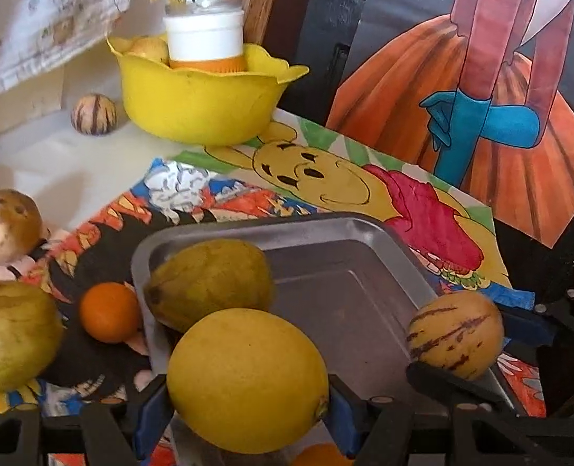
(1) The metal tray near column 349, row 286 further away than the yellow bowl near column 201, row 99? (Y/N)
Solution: N
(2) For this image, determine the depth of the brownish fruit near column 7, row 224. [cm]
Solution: The depth is 19.1 cm.
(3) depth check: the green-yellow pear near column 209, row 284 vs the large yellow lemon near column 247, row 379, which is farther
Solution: I'd go with the green-yellow pear.
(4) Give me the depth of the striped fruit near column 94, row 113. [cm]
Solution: Close to 36.8 cm.
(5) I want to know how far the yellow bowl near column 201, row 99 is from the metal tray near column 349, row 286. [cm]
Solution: About 22.0 cm, straight-line.
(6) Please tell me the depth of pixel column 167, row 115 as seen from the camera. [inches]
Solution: About 14.4 in.
